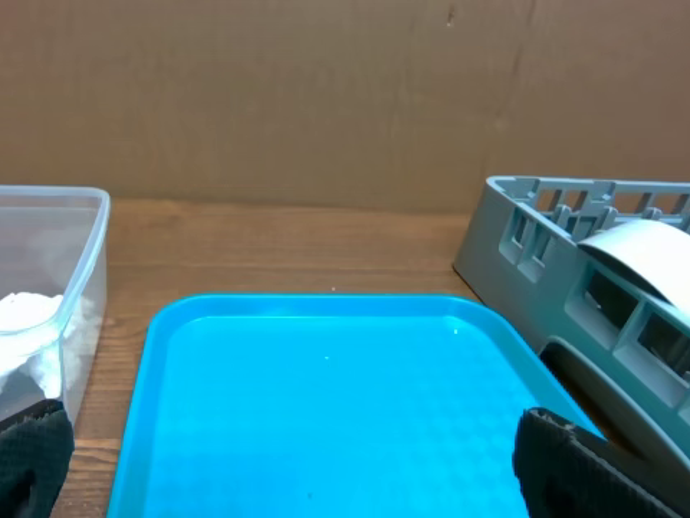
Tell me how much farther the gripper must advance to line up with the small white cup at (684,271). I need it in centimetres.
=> 18.9 centimetres
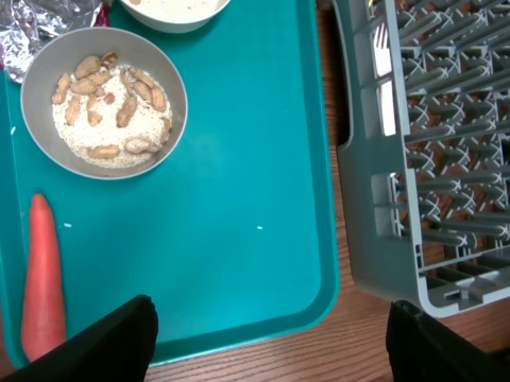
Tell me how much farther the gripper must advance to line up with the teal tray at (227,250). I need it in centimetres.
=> 21.3 centimetres
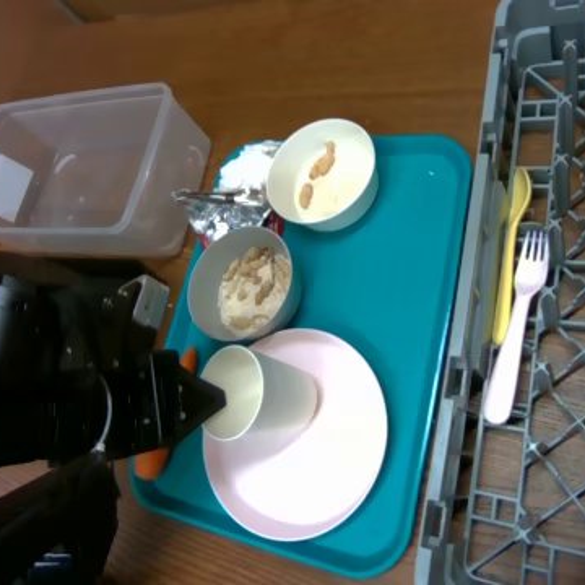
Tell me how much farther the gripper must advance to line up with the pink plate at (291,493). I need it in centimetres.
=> 28.3 centimetres
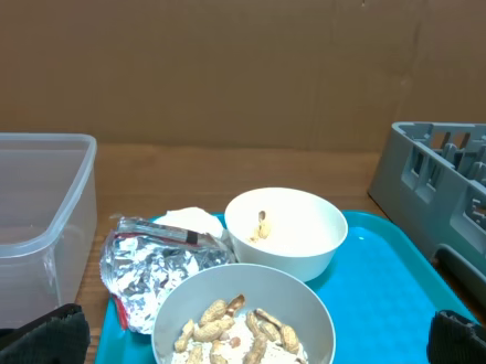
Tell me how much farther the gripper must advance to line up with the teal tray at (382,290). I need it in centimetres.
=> 19.9 centimetres
